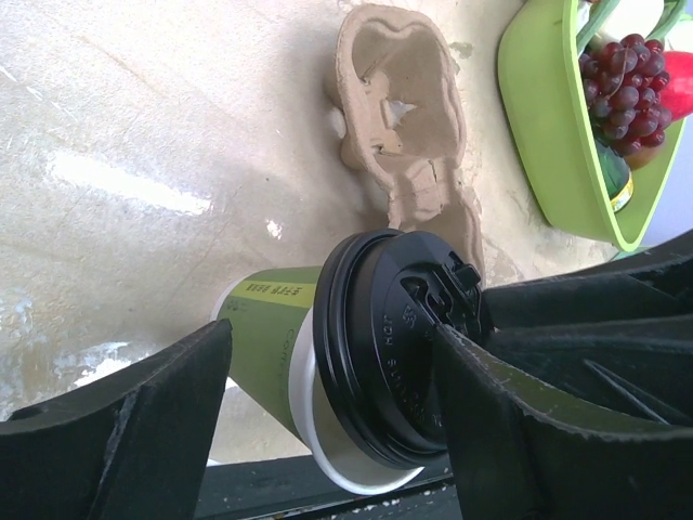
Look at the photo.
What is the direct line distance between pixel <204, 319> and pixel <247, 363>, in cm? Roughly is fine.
I'd say 6 cm.
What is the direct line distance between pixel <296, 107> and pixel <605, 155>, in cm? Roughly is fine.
I'd say 33 cm.
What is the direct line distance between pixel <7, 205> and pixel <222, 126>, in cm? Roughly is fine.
I'd say 10 cm.
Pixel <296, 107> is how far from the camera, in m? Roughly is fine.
Somewhere near 0.25 m.
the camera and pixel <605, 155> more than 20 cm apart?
yes
